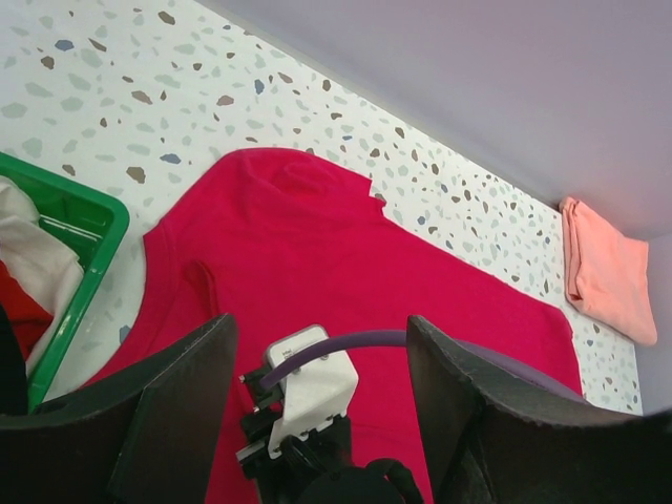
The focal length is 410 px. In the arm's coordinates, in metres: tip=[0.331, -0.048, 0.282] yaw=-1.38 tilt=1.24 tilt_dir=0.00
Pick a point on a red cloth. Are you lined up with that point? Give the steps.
Red cloth: pixel (278, 240)
Going straight down, the gripper lands at: (186, 370)
Gap right in the picture ≈ 0.079 m
Gap up in the picture ≈ 0.142 m
Picture right, in the arm's axes = (cos(yaw), sin(yaw)) = (cos(-1.38), sin(-1.38)) = (0.190, -0.982)
Picture up, in the arm's axes = (-sin(yaw), cos(yaw)) = (0.982, 0.190)
Move = gap right * picture right + gap up * picture up = 0.079 * (0.190, -0.982) + 0.142 * (0.982, 0.190) = (0.154, -0.051) m
Target = tip + move = (0.331, -0.048) + (0.154, -0.051) = (0.485, -0.099) m
Distance to move = sqrt(0.154^2 + (-0.051)^2) = 0.162 m
Lined up (within 0.02 m)? 0.162 >= 0.02, so no
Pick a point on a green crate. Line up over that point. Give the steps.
Green crate: pixel (85, 217)
Going straight down, the gripper lands at: (186, 370)
Gap right in the picture ≈ -0.101 m
Gap up in the picture ≈ 0.116 m
Picture right, in the arm's axes = (cos(yaw), sin(yaw)) = (cos(-1.38), sin(-1.38)) = (0.190, -0.982)
Picture up, in the arm's axes = (-sin(yaw), cos(yaw)) = (0.982, 0.190)
Move = gap right * picture right + gap up * picture up = -0.101 * (0.190, -0.982) + 0.116 * (0.982, 0.190) = (0.095, 0.121) m
Target = tip + move = (0.331, -0.048) + (0.095, 0.121) = (0.426, 0.073) m
Distance to move = sqrt(0.095^2 + 0.121^2) = 0.154 m
Already lined up (within 0.02 m)? 0.154 >= 0.02, so no
